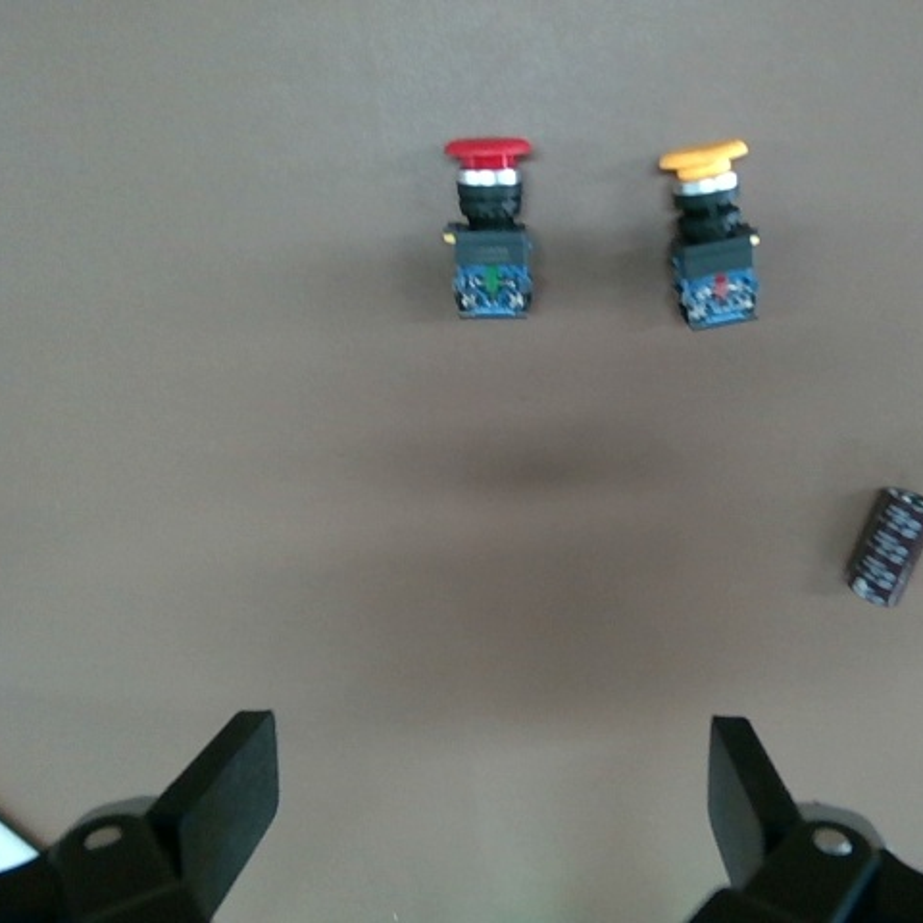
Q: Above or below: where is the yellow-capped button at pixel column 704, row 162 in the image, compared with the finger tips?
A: The yellow-capped button at pixel column 704, row 162 appears above the finger tips in the image.
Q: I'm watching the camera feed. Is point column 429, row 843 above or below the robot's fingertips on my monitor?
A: In the photo, point column 429, row 843 is below the robot's fingertips.
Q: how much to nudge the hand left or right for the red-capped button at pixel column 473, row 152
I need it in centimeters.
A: 2.0 cm to the left.
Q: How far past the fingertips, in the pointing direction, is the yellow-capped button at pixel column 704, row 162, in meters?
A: 0.178 m ahead.
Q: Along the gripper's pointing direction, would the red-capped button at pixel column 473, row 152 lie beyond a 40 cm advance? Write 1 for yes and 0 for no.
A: 0
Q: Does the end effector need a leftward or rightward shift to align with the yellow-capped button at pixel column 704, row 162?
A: Right, judging by the image.
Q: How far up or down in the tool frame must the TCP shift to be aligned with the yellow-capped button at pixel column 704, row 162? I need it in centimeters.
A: Move 17.1 cm up.
